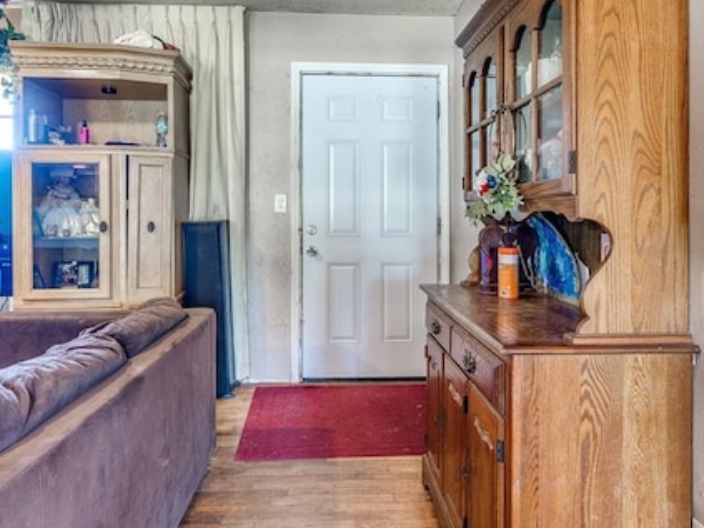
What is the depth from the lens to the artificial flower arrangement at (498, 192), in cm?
167.6
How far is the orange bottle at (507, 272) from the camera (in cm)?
188.2
